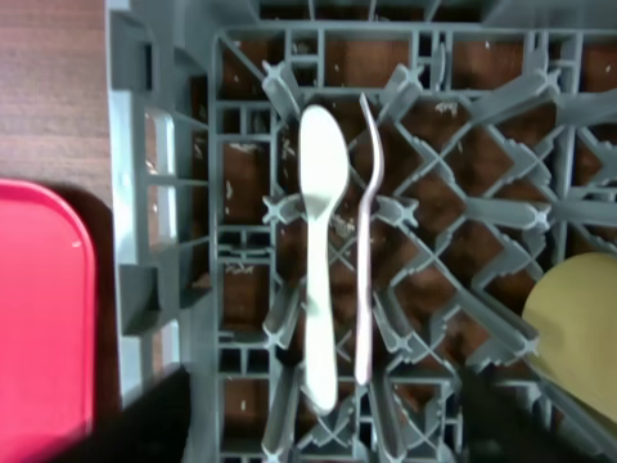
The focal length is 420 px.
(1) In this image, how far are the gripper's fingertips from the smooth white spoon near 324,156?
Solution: 12 cm
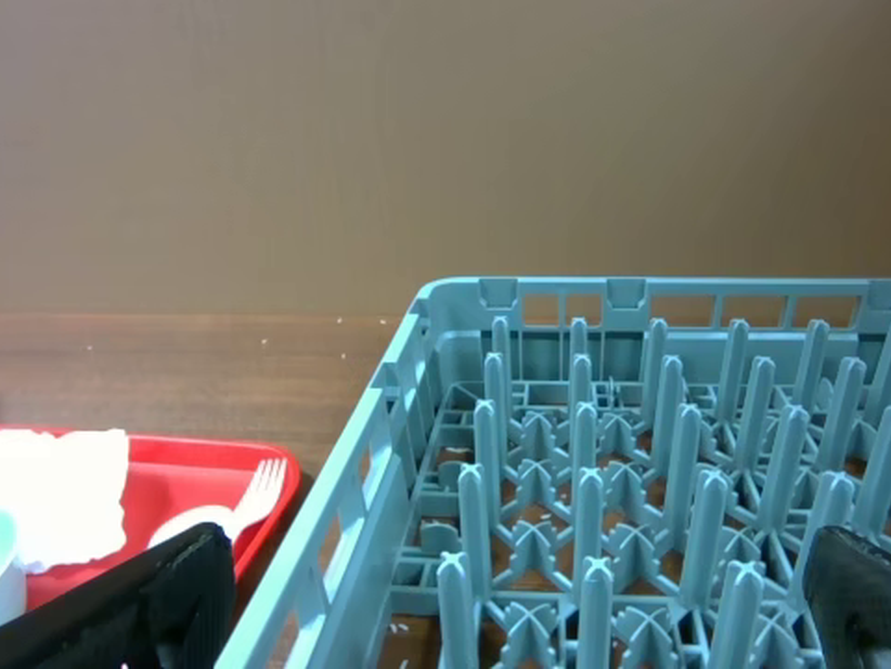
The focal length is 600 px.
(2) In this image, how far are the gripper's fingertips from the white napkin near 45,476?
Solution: 39 cm
